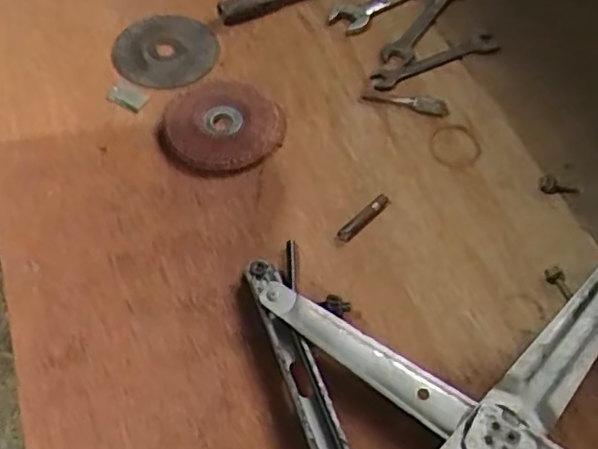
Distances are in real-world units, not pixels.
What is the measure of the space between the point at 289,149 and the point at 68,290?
0.614ft

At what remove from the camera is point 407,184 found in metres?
0.438

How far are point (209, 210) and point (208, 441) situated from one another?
15.5cm

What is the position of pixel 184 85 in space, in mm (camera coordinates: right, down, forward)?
(-91, -110, 478)

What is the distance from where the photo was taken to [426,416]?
0.334 meters

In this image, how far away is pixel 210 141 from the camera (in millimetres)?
448

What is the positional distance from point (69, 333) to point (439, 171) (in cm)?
27.8

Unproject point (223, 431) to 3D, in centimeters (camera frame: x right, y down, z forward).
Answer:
(-4.3, 11.7, 34.2)

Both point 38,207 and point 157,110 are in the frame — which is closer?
point 38,207

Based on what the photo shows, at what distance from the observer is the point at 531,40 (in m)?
0.506

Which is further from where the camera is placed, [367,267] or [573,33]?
[573,33]

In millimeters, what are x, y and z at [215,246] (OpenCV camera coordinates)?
(-57, 15, 406)

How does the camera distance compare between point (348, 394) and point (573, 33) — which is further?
point (573, 33)

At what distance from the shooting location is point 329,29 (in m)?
0.523

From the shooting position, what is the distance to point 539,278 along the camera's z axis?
400 mm

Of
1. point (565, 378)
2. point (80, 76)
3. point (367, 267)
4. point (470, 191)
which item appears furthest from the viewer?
point (80, 76)

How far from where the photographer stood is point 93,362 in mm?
358

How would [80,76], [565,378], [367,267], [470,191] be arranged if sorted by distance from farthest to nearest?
1. [80,76]
2. [470,191]
3. [367,267]
4. [565,378]

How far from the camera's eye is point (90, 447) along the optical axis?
0.335 meters

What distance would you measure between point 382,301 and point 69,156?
0.252 m

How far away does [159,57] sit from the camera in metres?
0.505

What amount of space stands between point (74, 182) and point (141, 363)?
148 mm

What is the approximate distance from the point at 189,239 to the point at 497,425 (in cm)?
22.2
